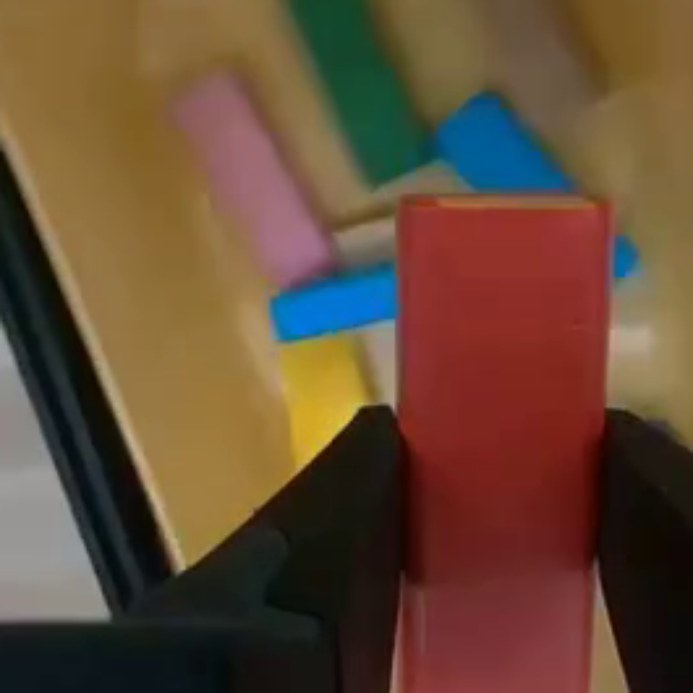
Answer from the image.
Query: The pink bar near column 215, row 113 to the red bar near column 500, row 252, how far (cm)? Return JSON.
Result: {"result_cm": 23}
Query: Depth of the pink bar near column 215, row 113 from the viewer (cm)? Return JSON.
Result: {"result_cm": 29}
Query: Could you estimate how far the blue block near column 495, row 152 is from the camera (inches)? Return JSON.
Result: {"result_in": 11}
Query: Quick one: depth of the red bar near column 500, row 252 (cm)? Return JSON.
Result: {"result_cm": 9}
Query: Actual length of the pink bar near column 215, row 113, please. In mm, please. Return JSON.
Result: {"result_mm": 78}
